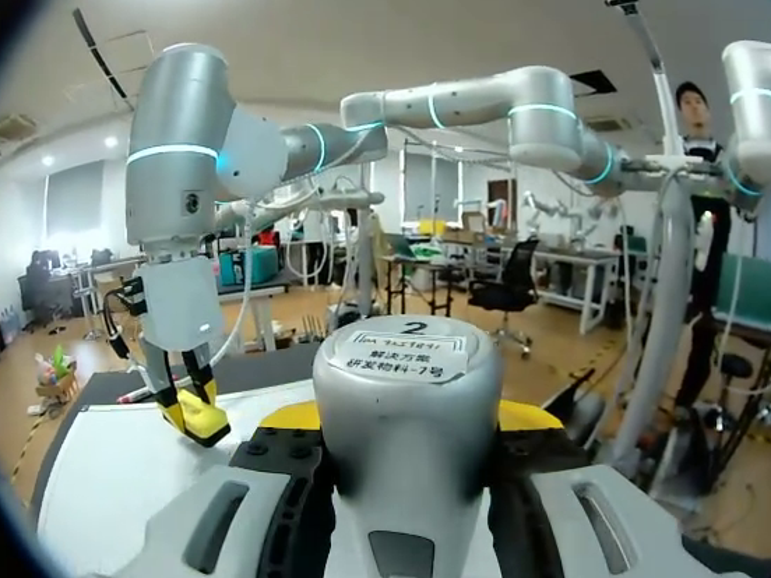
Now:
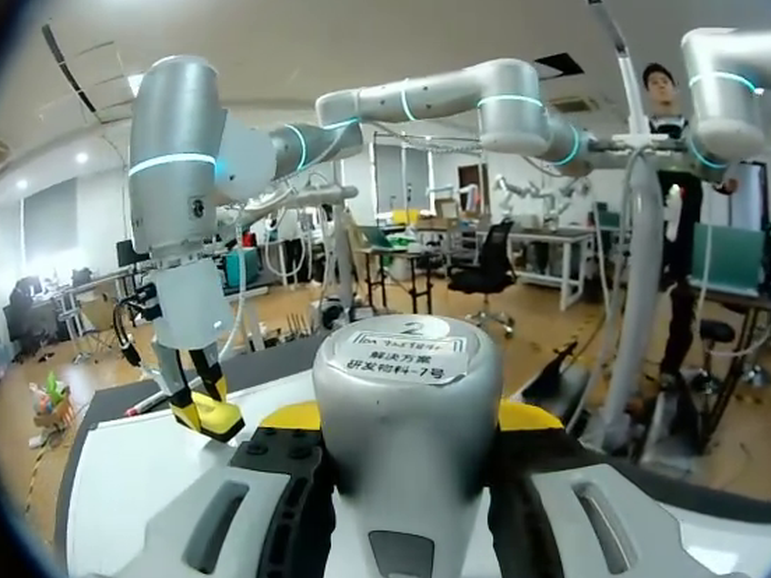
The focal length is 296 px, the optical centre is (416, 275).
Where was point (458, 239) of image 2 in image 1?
[483, 254]
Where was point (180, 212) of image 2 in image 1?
[173, 206]
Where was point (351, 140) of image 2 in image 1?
[374, 144]
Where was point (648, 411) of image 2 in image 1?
[660, 445]
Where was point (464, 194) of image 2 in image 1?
[492, 209]
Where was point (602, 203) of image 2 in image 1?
[630, 226]
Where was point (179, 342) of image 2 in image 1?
[163, 342]
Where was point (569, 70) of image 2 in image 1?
[602, 88]
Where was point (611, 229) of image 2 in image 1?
[637, 254]
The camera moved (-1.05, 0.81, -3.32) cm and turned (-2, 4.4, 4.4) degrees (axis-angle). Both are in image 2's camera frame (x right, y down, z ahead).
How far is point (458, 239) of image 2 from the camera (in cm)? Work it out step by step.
In image 1: (483, 254)
Lens distortion: small
With the camera's turn undone = (483, 254) rotated by (2, -4.4, -4.4) degrees = (457, 240)
Parallax in x = 457 - 458 = -1 px, too small to triangulate
Depth ≈ 485.9 cm
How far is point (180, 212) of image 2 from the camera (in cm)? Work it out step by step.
In image 1: (173, 206)
Lens distortion: too large to triangulate
Depth ≈ 19.4 cm
